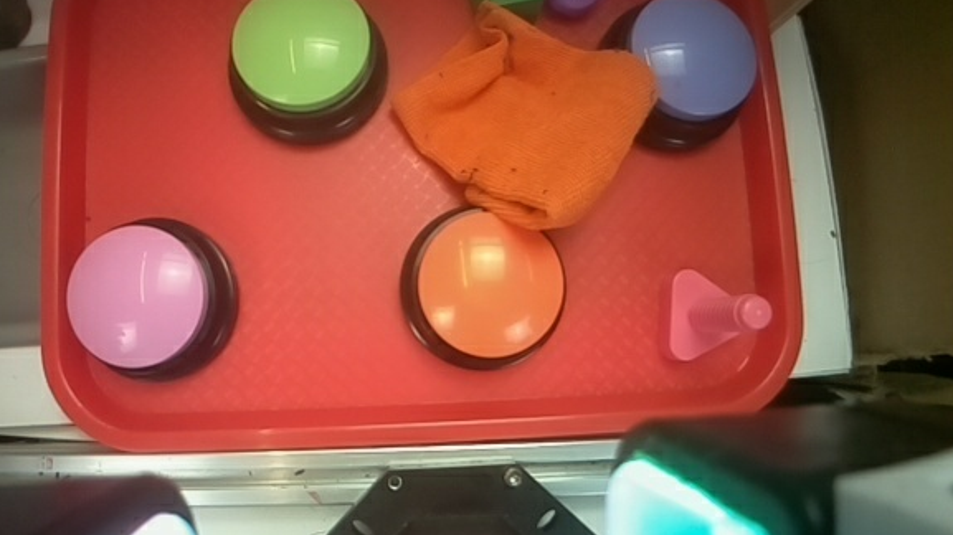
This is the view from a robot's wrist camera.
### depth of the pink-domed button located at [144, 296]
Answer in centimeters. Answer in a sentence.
By my estimate, the pink-domed button located at [144, 296] is 25.8 cm from the camera.

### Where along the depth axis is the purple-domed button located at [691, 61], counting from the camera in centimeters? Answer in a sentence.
The purple-domed button located at [691, 61] lies at roughly 27.0 cm from the camera.

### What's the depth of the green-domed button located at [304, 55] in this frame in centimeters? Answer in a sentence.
The distance between the lens and the green-domed button located at [304, 55] is 26.9 cm.

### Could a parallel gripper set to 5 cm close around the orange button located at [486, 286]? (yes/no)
No

